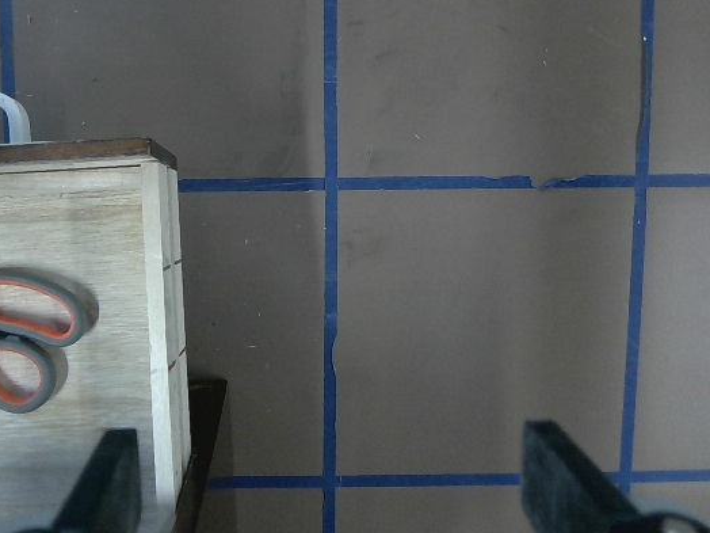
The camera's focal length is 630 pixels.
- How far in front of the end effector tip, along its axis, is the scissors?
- 20.2cm.
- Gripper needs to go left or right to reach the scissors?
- Left.
